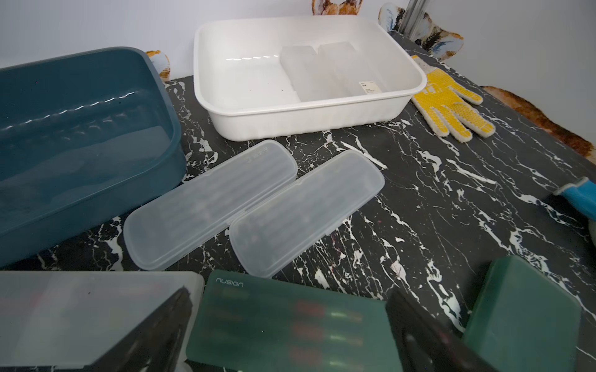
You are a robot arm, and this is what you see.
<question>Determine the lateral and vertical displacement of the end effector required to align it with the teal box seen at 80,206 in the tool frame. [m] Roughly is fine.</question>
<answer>Left by 0.20m, then down by 0.02m.</answer>
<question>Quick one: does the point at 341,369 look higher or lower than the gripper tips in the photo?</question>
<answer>Lower.</answer>
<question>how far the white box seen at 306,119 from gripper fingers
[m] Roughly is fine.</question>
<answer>~0.24m.</answer>
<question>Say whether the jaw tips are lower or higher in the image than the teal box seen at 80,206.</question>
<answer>Lower.</answer>
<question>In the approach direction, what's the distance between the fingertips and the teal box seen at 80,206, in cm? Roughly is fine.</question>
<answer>~10cm.</answer>
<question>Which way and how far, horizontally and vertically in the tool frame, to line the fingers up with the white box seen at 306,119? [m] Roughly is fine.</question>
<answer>Right by 0.02m, then up by 0.03m.</answer>
